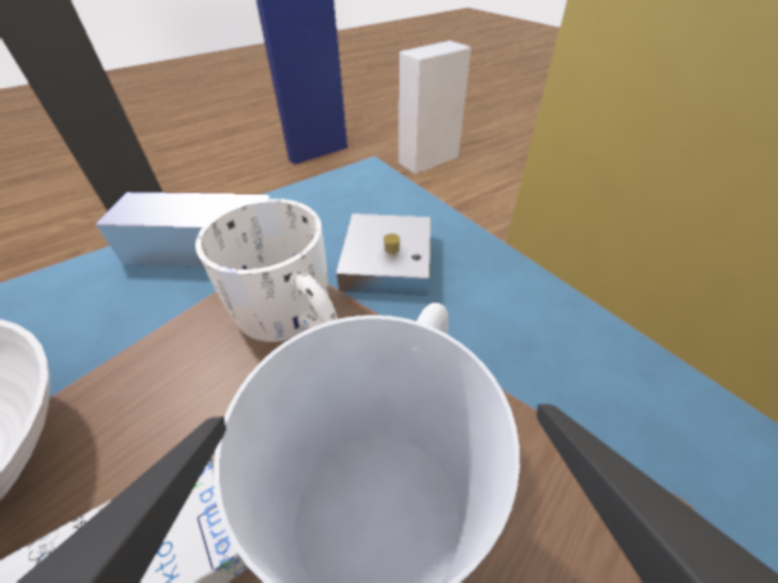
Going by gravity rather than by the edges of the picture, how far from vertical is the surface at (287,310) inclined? 3°.
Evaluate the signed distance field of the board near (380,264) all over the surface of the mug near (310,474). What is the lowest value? 0.076 m.
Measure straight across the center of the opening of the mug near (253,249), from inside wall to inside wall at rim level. 0.071 m.
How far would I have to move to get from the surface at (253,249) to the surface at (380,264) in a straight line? 0.095 m.
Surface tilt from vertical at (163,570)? 90°.
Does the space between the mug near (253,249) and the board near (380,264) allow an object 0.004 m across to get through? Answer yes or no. Yes.
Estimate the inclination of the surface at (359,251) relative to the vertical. 90°.
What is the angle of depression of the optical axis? 45°.
